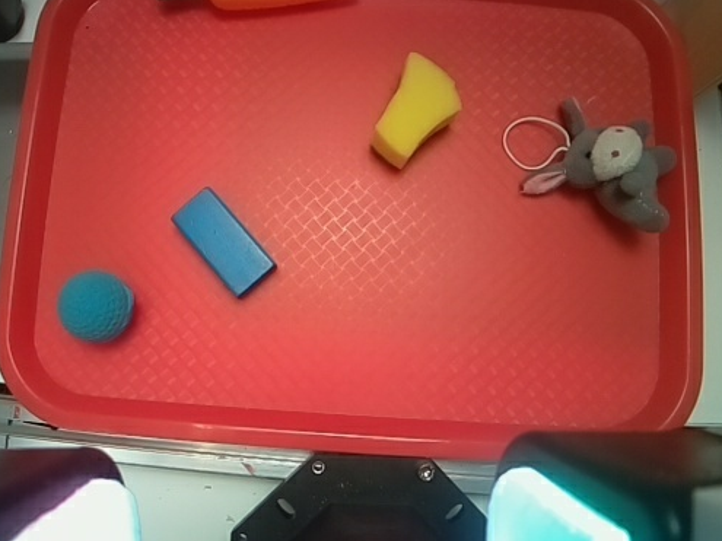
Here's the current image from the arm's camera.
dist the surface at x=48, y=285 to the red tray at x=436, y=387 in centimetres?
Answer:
24.7
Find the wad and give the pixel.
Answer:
No wad in this image.
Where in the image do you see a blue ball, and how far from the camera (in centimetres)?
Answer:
x=94, y=306, 24.1 cm
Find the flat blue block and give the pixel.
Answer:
x=223, y=241
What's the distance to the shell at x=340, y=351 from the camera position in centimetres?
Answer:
Not in view.
